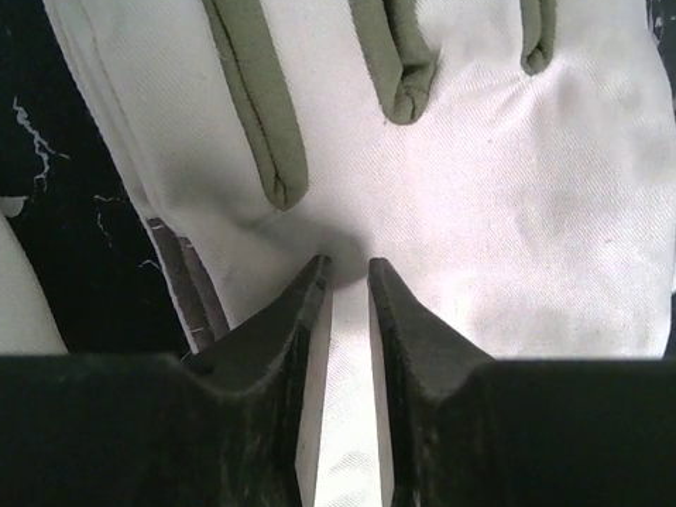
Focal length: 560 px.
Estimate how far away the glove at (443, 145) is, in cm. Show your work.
True size ≈ 13.6 cm
Opposite edges: (134, 205), (670, 101)
Apparent size = √((670 - 134)² + (205 - 101)²) = 546 px
Depth = focal length × true size / apparent size = 560 × 13.6 / 546 = 13.9 cm
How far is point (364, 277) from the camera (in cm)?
15.3
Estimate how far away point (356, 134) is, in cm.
14.1
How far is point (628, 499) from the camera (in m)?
0.03
